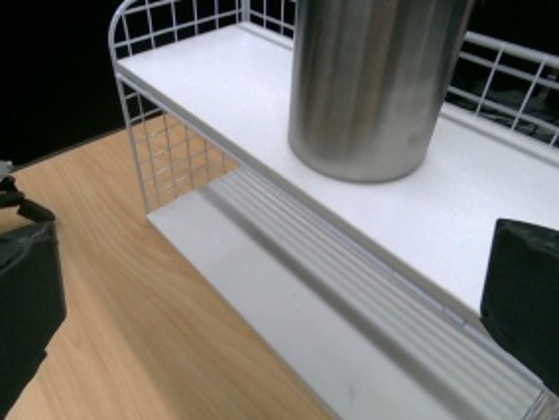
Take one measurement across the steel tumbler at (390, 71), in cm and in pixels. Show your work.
Real span ≈ 7.9 cm
Opposite edges: (294, 65), (449, 75)
Span in the image = √((449 − 294)² + (75 − 65)²) = 155 px
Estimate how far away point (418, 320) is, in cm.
39.1
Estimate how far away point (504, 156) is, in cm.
26.9
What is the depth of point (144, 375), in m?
0.375
